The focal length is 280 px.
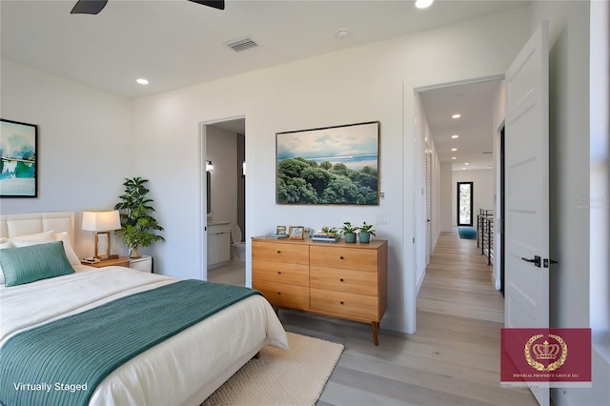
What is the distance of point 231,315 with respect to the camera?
1.85 meters

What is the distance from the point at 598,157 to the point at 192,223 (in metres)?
4.09

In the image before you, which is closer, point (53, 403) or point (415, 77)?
point (53, 403)

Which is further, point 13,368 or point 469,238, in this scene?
point 469,238

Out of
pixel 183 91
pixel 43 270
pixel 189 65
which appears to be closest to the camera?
pixel 43 270

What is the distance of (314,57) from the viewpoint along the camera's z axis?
319cm

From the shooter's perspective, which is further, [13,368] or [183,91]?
[183,91]

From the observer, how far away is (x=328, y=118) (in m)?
3.12

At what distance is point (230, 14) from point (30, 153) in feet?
9.79

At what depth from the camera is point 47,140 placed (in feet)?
11.5

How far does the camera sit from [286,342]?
7.25 feet

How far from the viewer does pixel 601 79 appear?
4.58 ft

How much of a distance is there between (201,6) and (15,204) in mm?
3130

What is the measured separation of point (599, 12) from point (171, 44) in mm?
3327

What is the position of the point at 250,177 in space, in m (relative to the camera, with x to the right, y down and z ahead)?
(-0.70, -0.32, 3.57)

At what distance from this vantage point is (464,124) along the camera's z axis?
5.64 meters

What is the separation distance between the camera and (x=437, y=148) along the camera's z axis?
26.6 ft

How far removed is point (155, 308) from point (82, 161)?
10.4 feet

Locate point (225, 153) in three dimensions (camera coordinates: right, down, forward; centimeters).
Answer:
(-177, -109, 620)

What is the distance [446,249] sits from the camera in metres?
7.57

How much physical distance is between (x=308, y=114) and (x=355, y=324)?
2387 mm

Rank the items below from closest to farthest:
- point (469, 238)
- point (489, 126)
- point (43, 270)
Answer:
point (43, 270), point (489, 126), point (469, 238)

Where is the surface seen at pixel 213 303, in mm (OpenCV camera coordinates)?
(-635, 701, 1938)
